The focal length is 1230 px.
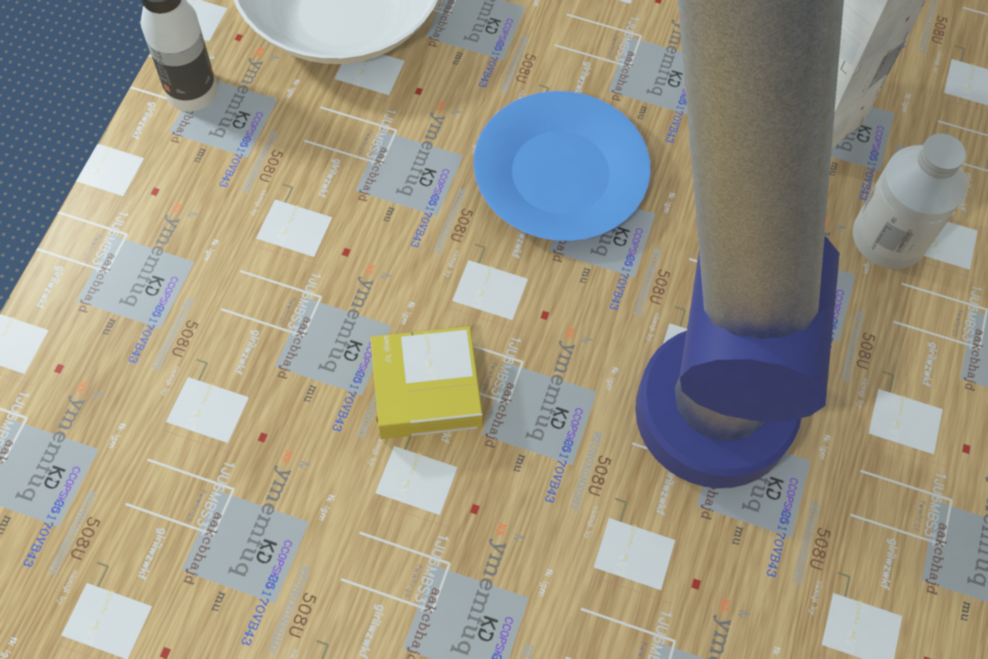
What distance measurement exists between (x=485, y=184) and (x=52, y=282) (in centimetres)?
34.2

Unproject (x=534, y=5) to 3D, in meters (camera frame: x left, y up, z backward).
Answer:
(-0.035, 0.282, -1.076)

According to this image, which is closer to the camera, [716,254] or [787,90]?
[787,90]

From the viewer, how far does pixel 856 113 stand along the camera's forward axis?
3.248ft

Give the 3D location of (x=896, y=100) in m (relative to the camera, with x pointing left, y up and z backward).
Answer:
(-0.340, 0.194, -1.043)

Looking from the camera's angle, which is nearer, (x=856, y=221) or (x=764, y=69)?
(x=764, y=69)

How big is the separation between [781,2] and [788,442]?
45.8 cm

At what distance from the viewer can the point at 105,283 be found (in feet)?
3.11

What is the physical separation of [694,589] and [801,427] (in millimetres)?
150

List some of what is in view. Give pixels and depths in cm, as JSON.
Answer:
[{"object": "plate", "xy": [561, 165], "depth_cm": 100.1}, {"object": "box", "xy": [426, 382], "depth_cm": 89.0}]

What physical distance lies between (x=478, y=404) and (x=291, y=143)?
0.937ft

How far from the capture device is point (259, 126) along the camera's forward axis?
3.326 feet

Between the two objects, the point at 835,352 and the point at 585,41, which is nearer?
the point at 835,352

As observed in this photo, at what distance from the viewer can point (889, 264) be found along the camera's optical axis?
0.97 m

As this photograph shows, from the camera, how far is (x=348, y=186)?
3.253 ft

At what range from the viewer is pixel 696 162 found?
1.985ft

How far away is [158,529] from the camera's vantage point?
86.6 centimetres

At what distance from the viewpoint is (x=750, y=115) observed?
1.760 feet
